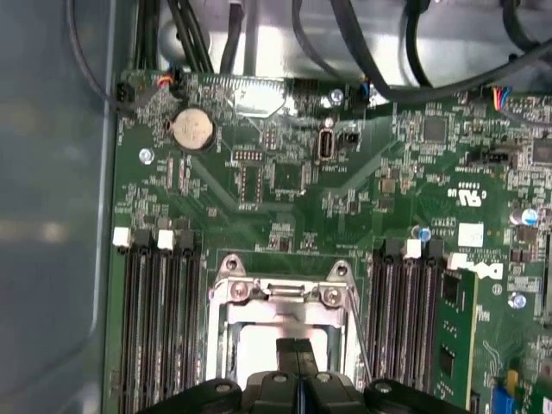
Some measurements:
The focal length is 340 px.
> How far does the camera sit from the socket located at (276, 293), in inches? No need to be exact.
7
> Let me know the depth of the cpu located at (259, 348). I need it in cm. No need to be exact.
17
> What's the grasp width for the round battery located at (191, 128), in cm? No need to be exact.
2
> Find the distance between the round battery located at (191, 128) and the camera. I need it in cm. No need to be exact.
17
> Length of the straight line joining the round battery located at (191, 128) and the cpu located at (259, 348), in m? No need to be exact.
0.11
